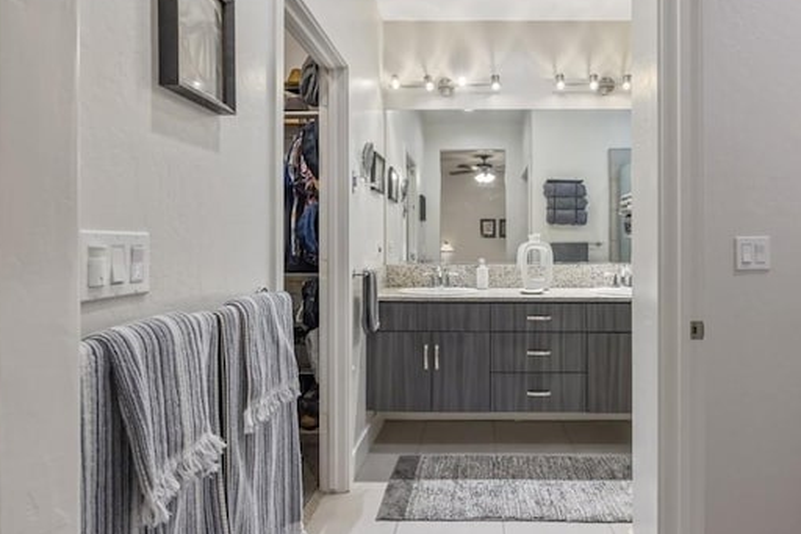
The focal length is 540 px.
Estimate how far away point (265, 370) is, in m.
1.305
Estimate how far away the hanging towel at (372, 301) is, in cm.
275.0
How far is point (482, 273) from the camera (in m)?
3.498
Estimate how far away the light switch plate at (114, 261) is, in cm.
90.5
